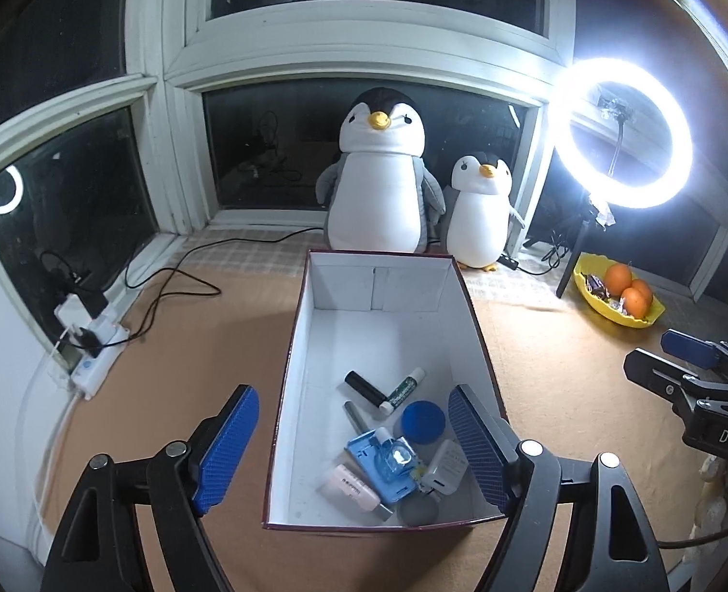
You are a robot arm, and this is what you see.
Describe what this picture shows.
An open box holding small items sits on a brown surface by dark windows, with two plush penguins behind it, a lit ring light and a yellow bowl of oranges to the right, and gripper fingers in front.
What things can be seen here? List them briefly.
Open box of small items, two plush penguins, ring light, yellow bowl with oranges, power strip, cables, windows, gripper fingers
What's the z-distance of the point seen at (384, 296) from the camera, in meters?
0.42
Determine whether the surface at (339, 218) is positioned farther from the camera than the surface at (337, 325).
yep
How much farther from the camera is the surface at (280, 352) than the surface at (250, 418), in meters?
0.27
